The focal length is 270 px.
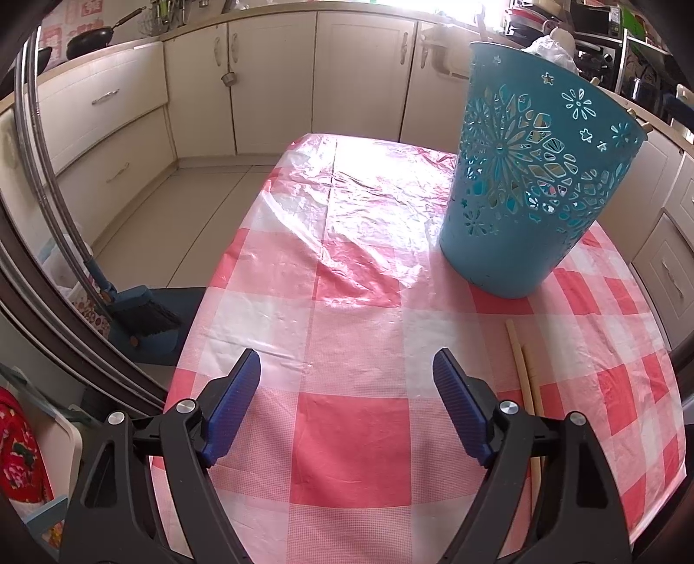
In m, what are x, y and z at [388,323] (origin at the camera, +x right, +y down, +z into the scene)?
(0.025, 0.024, 0.152)

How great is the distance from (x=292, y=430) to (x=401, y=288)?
4.29 inches

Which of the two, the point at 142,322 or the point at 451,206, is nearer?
the point at 451,206

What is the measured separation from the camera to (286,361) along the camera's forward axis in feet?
0.428

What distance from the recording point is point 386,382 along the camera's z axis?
0.420ft

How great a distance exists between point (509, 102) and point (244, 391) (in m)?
0.183

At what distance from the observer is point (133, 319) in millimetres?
398

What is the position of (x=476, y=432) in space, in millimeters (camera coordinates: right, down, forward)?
(42, 48, 67)

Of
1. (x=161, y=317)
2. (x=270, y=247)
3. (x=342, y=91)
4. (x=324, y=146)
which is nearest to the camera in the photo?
(x=270, y=247)

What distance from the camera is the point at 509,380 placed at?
0.426 ft

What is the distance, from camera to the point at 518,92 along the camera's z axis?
3.30 inches

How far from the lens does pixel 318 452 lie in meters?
0.101

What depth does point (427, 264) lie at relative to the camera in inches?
7.42

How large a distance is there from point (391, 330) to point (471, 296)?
0.223ft

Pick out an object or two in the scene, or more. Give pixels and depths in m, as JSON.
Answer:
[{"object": "red-and-white checked plastic cloth", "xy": [347, 456], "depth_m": 0.101}]

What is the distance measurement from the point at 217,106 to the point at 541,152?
49.62 inches

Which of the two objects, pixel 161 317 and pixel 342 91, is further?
pixel 342 91

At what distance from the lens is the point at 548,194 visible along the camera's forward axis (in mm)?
105
